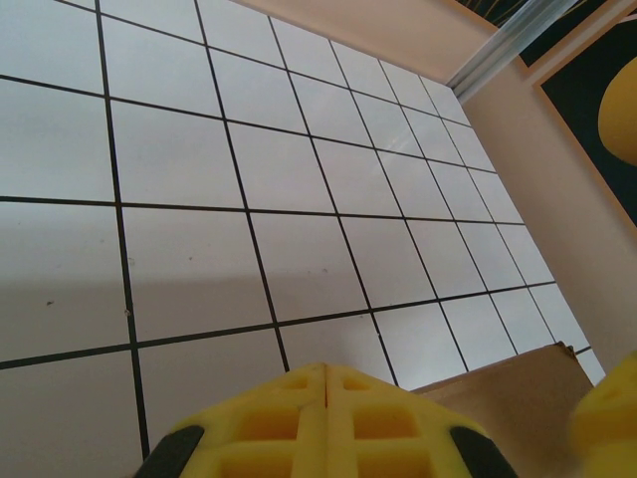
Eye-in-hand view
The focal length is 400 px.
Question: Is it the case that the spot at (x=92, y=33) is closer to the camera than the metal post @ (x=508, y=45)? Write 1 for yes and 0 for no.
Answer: 1

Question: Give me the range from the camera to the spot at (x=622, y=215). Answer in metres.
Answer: 0.582 m

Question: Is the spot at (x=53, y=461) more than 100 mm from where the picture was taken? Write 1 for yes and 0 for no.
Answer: 1

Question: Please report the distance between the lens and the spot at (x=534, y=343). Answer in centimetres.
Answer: 47.9 cm

